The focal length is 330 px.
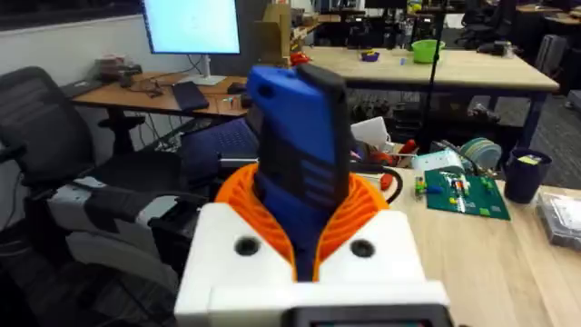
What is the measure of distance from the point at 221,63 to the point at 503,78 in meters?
1.722

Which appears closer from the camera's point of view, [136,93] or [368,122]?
[368,122]

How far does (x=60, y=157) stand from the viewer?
1602mm

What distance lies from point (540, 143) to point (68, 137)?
340.7 cm

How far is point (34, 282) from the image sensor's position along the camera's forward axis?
1.752 metres

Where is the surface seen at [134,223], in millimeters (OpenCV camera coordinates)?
(-193, 79, 401)

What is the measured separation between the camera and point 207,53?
6.274ft

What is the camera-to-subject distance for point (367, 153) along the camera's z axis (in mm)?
1070

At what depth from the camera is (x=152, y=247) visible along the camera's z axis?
1.332 feet

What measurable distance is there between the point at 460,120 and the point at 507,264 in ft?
5.619

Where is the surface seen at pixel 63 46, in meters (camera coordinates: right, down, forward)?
(-1.442, -0.698, 2.063)

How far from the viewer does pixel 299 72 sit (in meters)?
0.154

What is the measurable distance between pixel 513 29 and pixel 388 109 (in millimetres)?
3072

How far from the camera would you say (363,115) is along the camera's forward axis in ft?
9.270

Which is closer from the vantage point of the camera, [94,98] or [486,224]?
[486,224]

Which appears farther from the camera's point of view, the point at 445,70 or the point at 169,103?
the point at 445,70

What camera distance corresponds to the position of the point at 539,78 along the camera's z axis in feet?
6.182
